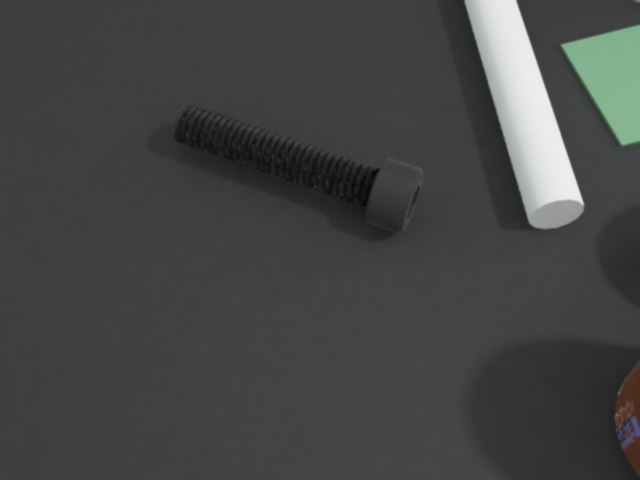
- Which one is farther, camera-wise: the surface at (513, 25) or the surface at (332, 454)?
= surface at (513, 25)
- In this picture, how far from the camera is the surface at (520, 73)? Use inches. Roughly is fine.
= 17
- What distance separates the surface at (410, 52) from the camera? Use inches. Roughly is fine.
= 18
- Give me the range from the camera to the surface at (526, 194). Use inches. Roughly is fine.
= 16
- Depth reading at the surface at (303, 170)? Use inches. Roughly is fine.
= 16
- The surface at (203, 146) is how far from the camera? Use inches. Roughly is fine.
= 16
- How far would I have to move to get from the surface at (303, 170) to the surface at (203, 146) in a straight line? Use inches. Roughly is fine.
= 2
